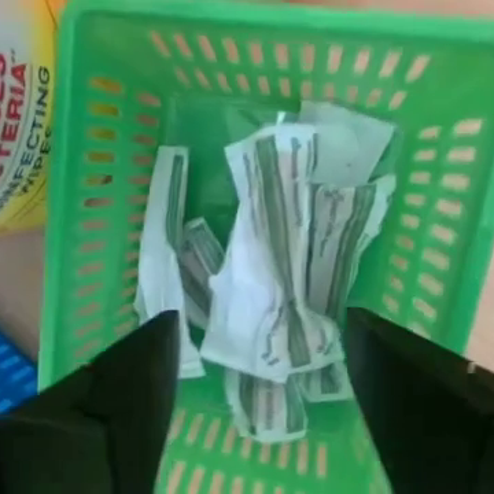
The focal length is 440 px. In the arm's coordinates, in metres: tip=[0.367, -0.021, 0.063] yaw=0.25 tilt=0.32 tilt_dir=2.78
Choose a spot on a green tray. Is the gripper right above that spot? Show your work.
Green tray: at (165, 62)
Spot straight below the gripper: (284, 277)
Gap right in the picture ≈ -0.038 m
Gap up in the picture ≈ 0.071 m
Picture right, in the arm's axes = (cos(yaw), sin(yaw)) = (cos(0.25), sin(0.25)) = (0.969, 0.247)
Picture up, in the arm's axes = (-sin(yaw), cos(yaw)) = (-0.247, 0.969)
Move = gap right × picture right + gap up × picture up = -0.038 × (0.969, 0.247) + 0.071 × (-0.247, 0.969) = (-0.054, 0.059) m
Target = tip + move = (0.367, -0.021) + (-0.054, 0.059) = (0.313, 0.038) m
Length of the move = √((-0.054)² + 0.059²) = 0.080 m
Lined up (within 0.02 m)? 0.080 ≥ 0.02, so no
